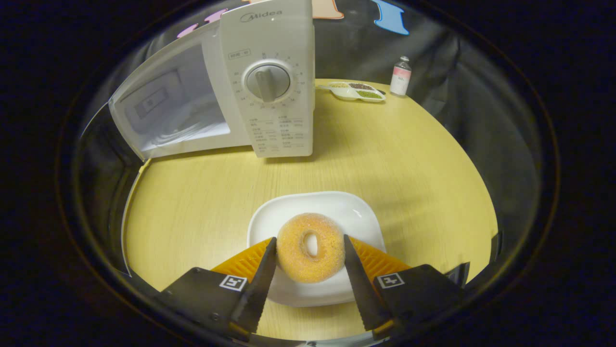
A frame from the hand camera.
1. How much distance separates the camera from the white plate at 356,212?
16.0 cm
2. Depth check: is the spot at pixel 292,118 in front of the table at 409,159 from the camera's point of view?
Yes
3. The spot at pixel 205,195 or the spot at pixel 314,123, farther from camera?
The spot at pixel 314,123
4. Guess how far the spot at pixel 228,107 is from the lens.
16.2 cm
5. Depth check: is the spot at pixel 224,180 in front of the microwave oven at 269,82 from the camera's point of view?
No
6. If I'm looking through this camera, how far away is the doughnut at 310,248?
12.9 cm
